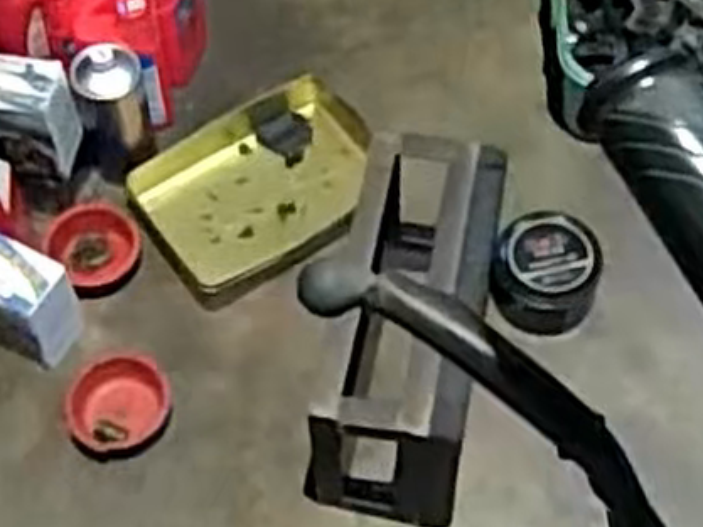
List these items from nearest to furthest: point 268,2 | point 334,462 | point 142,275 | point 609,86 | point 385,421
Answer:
point 609,86 → point 385,421 → point 334,462 → point 142,275 → point 268,2

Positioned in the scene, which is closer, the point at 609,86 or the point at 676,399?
the point at 609,86

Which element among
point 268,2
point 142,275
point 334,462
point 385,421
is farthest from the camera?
point 268,2

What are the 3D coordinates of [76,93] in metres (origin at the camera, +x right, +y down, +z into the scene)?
(-0.340, -0.211, 1.576)

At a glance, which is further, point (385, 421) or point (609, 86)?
point (385, 421)

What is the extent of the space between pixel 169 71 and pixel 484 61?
0.456 metres

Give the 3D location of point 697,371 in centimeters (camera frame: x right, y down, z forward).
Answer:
(43.7, 13.6, 162.8)

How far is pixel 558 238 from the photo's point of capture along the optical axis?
159.9cm

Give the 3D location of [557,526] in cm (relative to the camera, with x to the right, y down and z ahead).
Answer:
(23.6, 30.1, 148.7)

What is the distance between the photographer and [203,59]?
1842 millimetres

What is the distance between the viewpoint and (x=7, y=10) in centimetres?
167.9

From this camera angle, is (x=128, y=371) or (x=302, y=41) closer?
(x=128, y=371)

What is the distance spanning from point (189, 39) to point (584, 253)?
0.615m

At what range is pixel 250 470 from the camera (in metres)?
1.519

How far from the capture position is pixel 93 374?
1.565 metres

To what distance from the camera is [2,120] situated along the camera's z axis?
1.549 m

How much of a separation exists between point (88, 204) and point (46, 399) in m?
0.278

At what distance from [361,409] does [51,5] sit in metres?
0.714

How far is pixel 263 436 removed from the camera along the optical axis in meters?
1.533

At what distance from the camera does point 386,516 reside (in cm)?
148.6

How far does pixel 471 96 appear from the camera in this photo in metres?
1.858

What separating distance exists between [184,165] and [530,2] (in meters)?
0.594

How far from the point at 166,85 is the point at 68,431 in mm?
500
